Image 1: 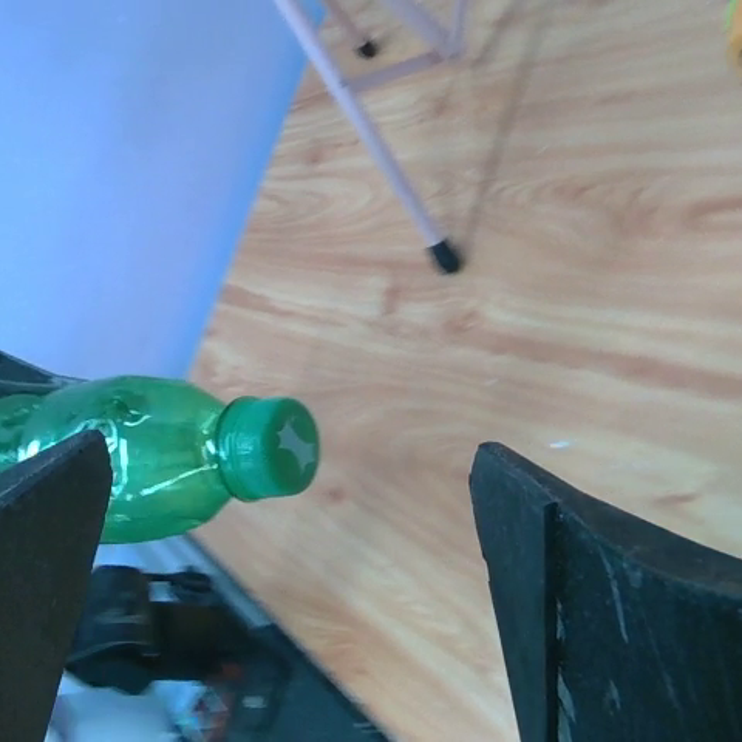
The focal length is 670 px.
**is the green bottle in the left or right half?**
left

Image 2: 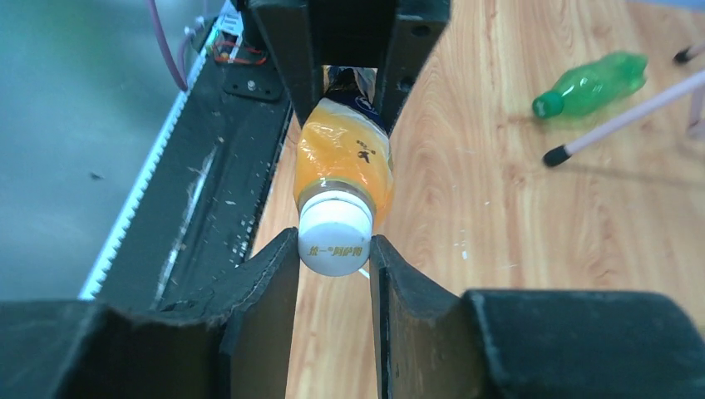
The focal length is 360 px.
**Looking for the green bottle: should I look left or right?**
right

